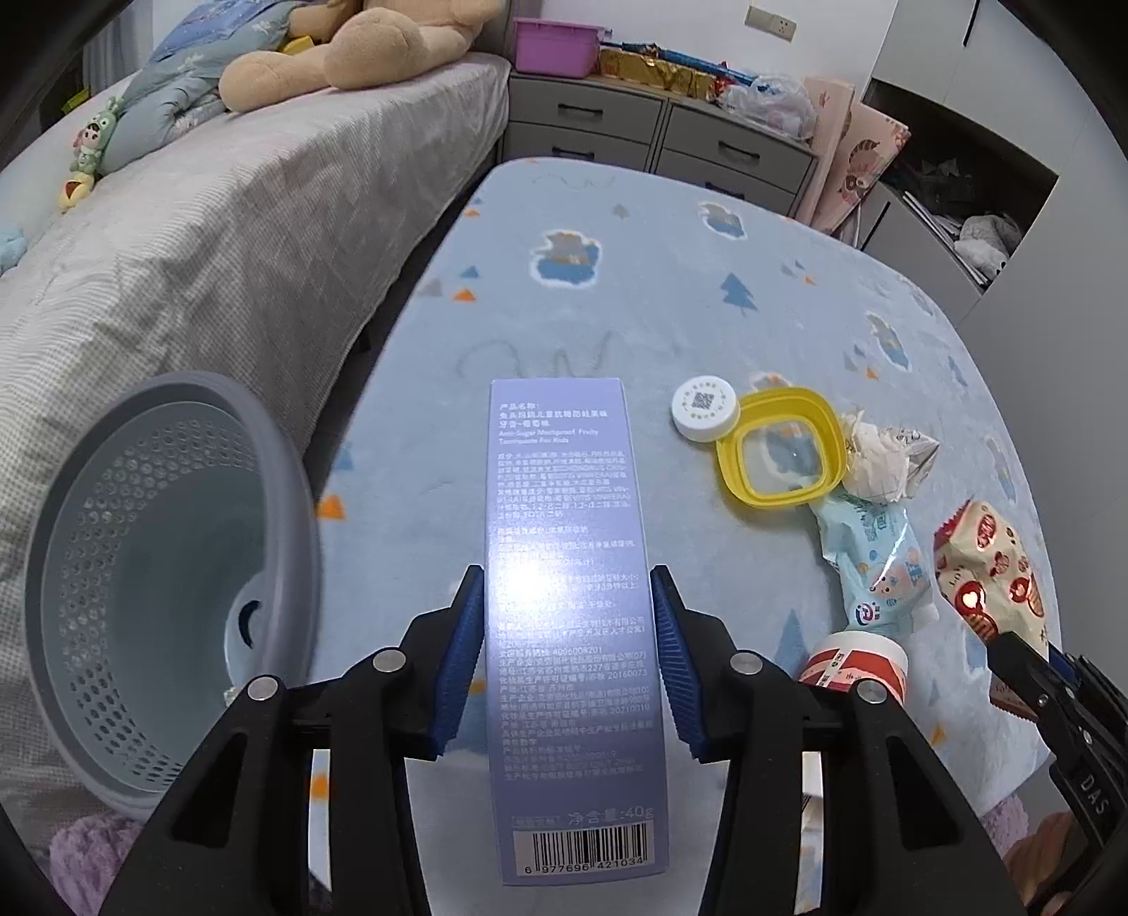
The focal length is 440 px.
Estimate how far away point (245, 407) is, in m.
0.180
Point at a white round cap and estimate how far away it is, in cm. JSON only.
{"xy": [706, 405], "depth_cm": 23.0}
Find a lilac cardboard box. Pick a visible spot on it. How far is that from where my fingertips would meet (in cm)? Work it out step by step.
Where the fingertips would meet: pixel (565, 594), depth ≈ 13.1 cm
Lilac cardboard box: pixel (573, 701), depth ≈ 9.4 cm
Forward = object depth - fingertip depth = 9.4 - 13.1 = -3.7 cm
Right of the fingertips ≈ 0.2 cm
Down from the fingertips ≈ 1.8 cm
Distance = √(forward² + right² + down²) = √((-3.7)² + 0.2² + 1.8²) = 4.1 cm
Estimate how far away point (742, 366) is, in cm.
28.1
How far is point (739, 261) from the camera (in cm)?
35.9
